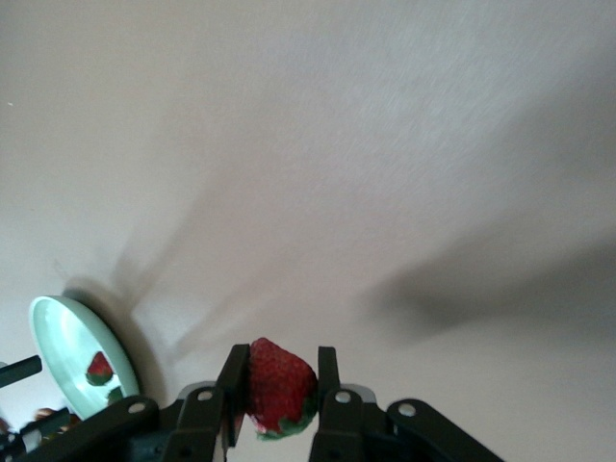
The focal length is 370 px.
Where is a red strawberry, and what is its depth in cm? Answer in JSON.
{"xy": [283, 380], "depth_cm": 13.9}
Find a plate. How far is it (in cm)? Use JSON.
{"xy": [69, 334], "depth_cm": 48.9}
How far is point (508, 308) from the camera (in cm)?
17.9
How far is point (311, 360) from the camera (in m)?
0.264
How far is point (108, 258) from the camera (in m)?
0.372
